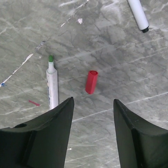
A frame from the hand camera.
Prompt: What's the as-the-crow-flies distance from the red cap at (91, 82) to the black-tipped pen at (138, 14) in cm?
Response: About 9.3 centimeters

Prompt: the red cap at (91, 82), width
I need it in cm.
Response: About 1.3 centimeters

